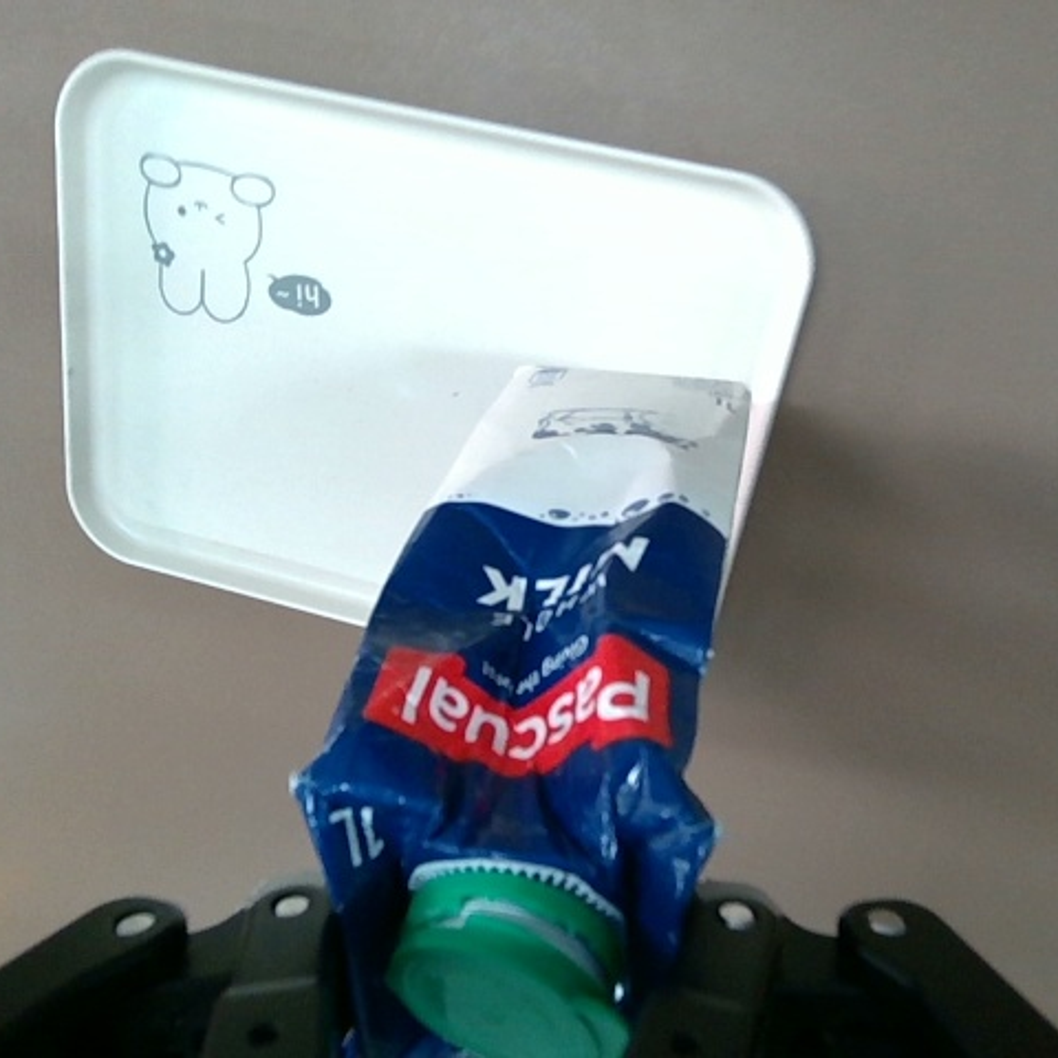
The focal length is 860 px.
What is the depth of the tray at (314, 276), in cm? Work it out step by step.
Physical size ≈ 22.5 cm
Opposite edges: (349, 619), (449, 118)
Size in pixels = sqrt((449 - 349)^2 + (619 - 118)^2) = 511 px
Depth = focal length * physical size / size in pixels = 860 * 22.5 / 511 = 37.9 cm
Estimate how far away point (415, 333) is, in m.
0.360
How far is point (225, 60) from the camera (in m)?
0.338
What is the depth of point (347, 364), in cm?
37.1
